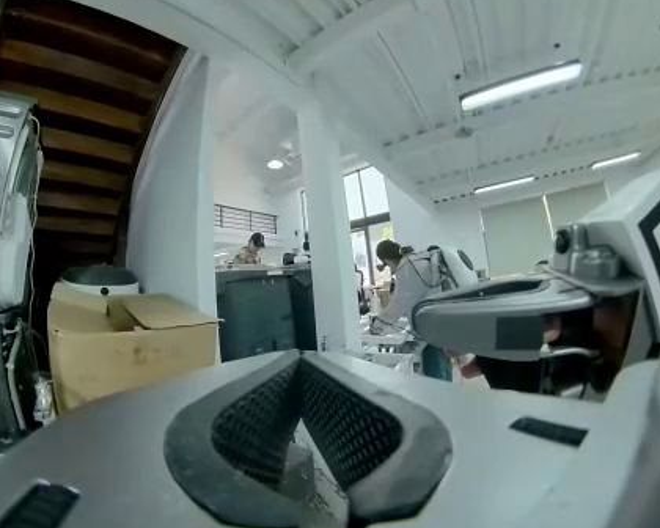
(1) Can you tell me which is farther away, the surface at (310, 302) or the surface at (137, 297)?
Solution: the surface at (310, 302)
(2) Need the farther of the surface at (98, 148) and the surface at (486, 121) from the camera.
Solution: the surface at (486, 121)
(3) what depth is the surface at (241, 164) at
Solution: about 21.7ft
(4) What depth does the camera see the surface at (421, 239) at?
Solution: about 20.0ft
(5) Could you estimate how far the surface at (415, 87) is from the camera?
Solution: about 6.1ft
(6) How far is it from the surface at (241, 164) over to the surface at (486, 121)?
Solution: about 21.4ft
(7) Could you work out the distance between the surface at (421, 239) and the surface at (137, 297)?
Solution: about 20.3ft
